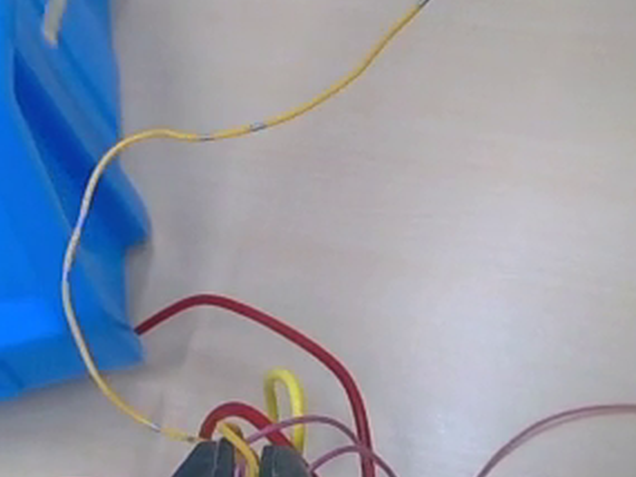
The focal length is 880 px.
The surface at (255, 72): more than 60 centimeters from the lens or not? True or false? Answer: false
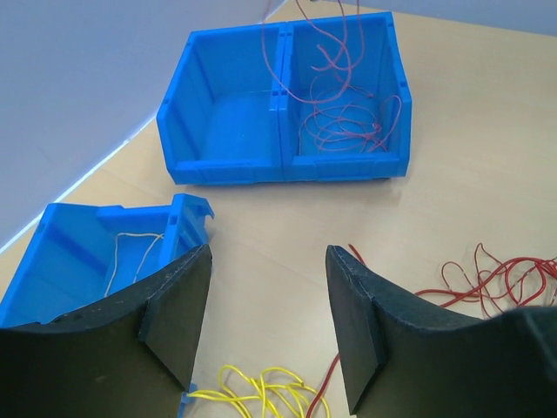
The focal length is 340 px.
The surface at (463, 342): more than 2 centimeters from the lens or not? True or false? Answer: true
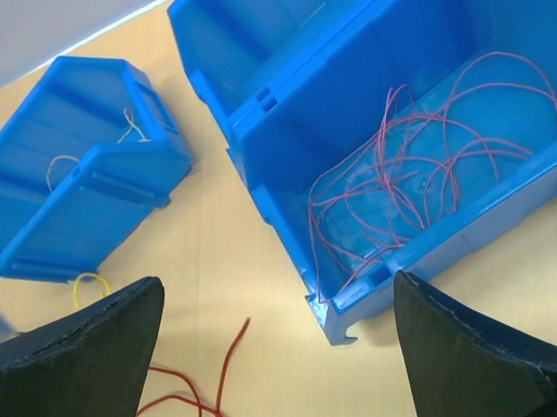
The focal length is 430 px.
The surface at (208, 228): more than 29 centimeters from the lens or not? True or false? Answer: true
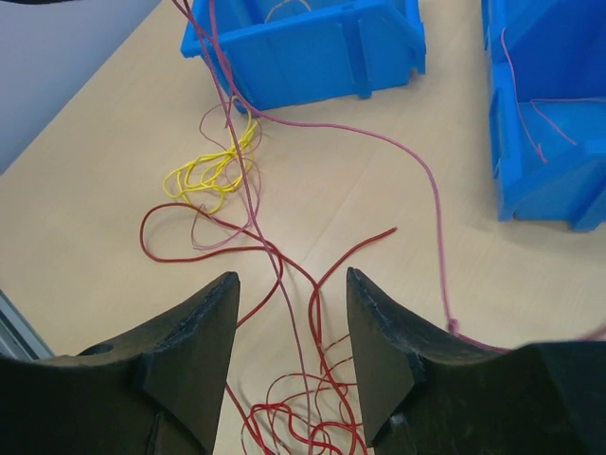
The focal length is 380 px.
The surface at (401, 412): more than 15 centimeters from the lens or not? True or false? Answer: false
